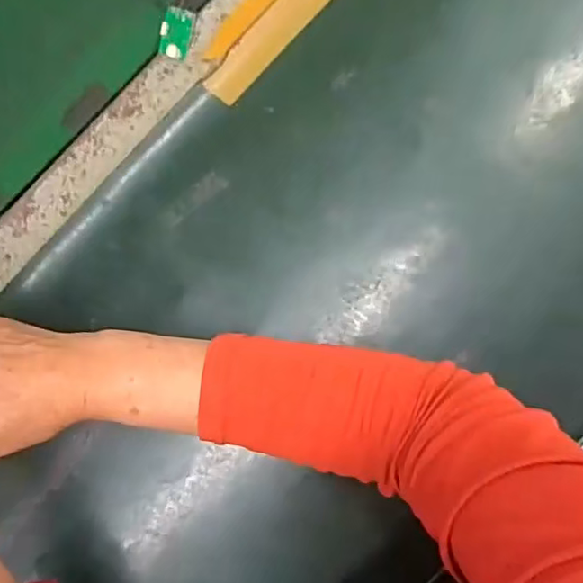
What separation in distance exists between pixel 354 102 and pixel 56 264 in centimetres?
23.6

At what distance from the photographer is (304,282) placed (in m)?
0.432

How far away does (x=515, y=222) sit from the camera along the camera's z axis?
43.7cm

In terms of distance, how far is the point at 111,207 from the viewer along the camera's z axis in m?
0.426

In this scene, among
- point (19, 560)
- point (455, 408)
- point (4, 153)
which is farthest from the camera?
point (4, 153)

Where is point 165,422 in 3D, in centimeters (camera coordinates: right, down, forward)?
(-7.2, 7.5, 33.2)

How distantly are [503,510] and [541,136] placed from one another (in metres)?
0.277

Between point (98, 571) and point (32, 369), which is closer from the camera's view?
point (32, 369)

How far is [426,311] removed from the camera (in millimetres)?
432

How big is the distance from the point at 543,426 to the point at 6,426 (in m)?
0.281

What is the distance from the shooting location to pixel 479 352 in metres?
0.423

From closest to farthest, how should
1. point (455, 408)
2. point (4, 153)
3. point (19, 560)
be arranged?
point (455, 408) < point (19, 560) < point (4, 153)

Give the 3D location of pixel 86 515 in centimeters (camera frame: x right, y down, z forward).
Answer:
(-15.4, 16.8, 42.4)

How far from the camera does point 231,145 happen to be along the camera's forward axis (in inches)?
17.27

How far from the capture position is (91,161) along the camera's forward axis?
0.438 metres

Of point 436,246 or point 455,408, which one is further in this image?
point 436,246

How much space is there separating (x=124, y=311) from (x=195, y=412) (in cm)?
12.3

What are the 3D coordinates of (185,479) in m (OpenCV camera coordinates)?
(-0.080, 0.142, 0.433)

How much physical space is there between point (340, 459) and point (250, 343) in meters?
0.087

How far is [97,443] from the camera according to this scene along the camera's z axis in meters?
0.422

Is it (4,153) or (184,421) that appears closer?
(184,421)

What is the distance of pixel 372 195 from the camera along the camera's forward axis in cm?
44.0

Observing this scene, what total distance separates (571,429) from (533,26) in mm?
271
